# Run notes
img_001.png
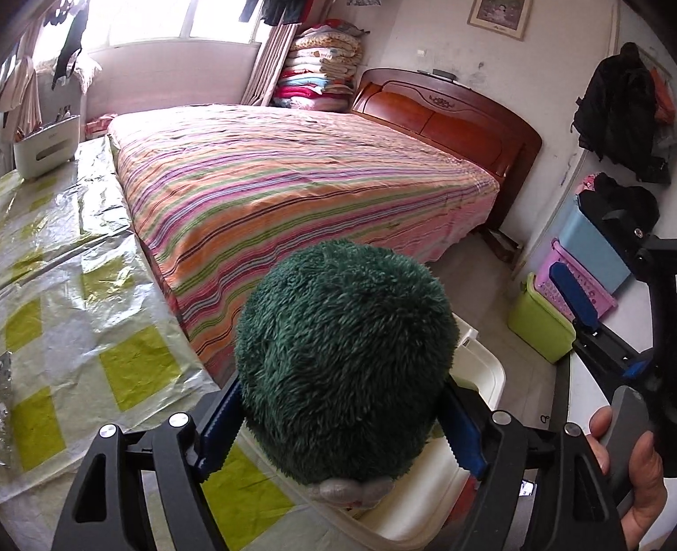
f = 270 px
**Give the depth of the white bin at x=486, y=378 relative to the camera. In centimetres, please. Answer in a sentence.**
The white bin at x=486, y=378 appears at a camera distance of 23.2 centimeters.

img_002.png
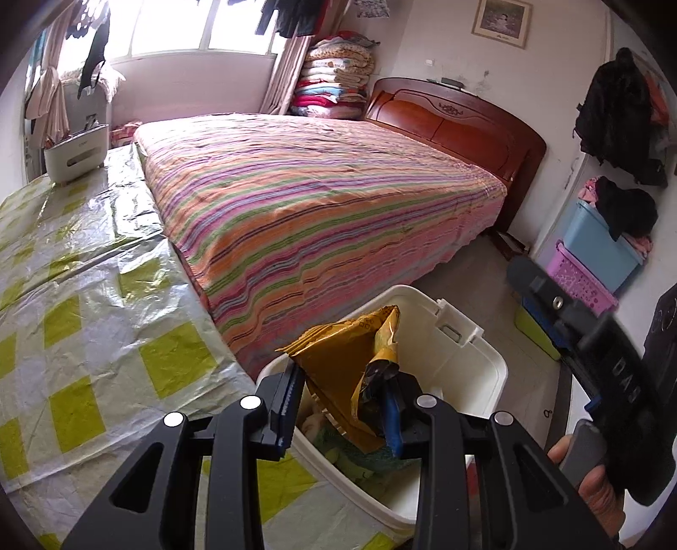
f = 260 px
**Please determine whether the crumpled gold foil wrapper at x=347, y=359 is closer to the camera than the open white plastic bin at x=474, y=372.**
Yes

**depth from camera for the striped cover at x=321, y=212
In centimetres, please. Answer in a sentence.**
The picture puts the striped cover at x=321, y=212 at a depth of 41.9 centimeters.

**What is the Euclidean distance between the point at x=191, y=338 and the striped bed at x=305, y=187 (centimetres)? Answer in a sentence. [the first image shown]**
A string stretched from the point at x=191, y=338 to the striped bed at x=305, y=187 would measure 29.5 centimeters.

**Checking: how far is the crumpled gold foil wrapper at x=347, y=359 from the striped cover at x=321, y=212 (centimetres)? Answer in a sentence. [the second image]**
Going straight from the crumpled gold foil wrapper at x=347, y=359 to the striped cover at x=321, y=212 covers 35.1 centimeters.

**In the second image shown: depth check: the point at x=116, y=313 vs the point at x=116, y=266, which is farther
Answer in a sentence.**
Of the point at x=116, y=313 and the point at x=116, y=266, the one farther from the camera is the point at x=116, y=266.

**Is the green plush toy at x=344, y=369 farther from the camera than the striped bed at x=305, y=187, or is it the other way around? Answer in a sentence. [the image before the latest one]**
As for the green plush toy at x=344, y=369 and the striped bed at x=305, y=187, the farther away is the striped bed.

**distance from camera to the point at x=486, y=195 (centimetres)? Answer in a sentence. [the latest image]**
The picture puts the point at x=486, y=195 at a depth of 114.9 centimeters.

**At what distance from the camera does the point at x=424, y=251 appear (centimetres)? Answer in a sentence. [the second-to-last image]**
Along the camera's viewing axis, the point at x=424, y=251 is 97.8 centimeters out.

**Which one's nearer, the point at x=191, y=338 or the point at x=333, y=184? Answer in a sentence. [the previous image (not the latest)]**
Of the point at x=191, y=338 and the point at x=333, y=184, the shallower in depth is the point at x=191, y=338.

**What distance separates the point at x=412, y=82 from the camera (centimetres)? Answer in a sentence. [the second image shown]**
The range from the camera to the point at x=412, y=82 is 180.3 centimeters.

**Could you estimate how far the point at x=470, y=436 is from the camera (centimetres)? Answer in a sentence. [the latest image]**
Seen from the camera, the point at x=470, y=436 lies at a depth of 6.6 centimeters.

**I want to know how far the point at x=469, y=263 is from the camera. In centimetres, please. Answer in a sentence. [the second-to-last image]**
The point at x=469, y=263 sits 154.3 centimeters from the camera.

